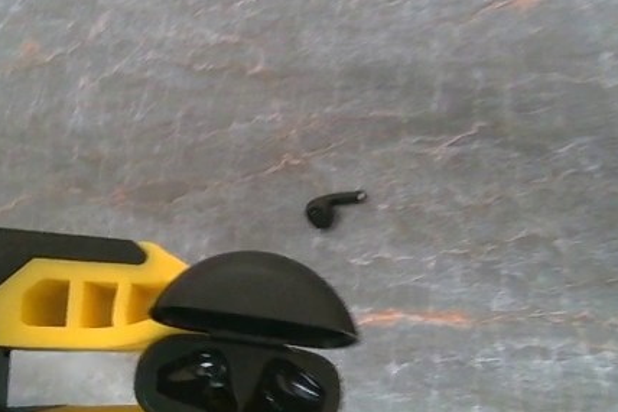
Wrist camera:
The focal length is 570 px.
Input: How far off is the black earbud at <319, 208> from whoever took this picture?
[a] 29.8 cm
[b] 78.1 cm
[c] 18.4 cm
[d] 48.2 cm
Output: a
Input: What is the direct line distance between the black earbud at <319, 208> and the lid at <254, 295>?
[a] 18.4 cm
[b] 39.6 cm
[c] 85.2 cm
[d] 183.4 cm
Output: a
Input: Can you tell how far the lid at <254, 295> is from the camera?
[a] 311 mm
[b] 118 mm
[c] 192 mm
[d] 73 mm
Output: b
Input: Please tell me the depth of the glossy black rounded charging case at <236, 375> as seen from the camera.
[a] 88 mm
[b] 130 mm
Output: b
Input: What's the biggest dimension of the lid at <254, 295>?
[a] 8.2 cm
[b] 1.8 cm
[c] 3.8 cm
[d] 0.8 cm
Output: c
